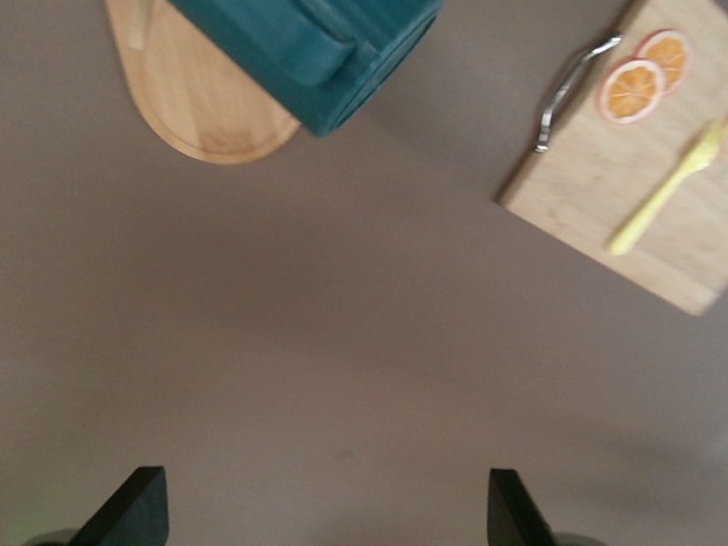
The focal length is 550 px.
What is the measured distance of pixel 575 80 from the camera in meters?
0.496

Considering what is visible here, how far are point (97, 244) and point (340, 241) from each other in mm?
213

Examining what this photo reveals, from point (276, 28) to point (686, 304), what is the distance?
2.101 ft

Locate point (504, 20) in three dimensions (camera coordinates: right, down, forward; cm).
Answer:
(11.7, -21.0, 46.1)

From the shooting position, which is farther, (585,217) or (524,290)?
(524,290)

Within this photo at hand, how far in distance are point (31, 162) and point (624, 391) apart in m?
0.722

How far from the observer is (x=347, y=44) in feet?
0.611

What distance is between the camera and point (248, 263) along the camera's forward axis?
51.1cm

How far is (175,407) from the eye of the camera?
568 mm

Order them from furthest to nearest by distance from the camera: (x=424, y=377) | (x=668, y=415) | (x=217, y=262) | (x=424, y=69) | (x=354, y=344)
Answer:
(x=668, y=415) > (x=424, y=377) > (x=354, y=344) > (x=217, y=262) > (x=424, y=69)

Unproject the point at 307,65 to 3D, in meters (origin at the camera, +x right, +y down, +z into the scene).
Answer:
(-0.019, -0.070, 0.188)

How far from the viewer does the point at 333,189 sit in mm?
496

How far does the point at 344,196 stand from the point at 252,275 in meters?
0.114

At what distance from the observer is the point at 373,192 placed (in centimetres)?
50.6

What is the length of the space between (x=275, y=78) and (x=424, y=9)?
59mm

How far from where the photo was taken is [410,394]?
2.091 ft

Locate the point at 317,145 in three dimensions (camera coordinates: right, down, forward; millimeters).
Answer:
(-40, -109, 474)

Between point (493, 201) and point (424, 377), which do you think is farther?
point (424, 377)

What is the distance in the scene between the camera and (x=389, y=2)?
18.9 cm

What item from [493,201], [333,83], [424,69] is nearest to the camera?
[333,83]

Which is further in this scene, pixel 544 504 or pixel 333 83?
pixel 544 504

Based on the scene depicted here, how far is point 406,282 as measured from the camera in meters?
0.561

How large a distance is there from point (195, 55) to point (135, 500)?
360mm
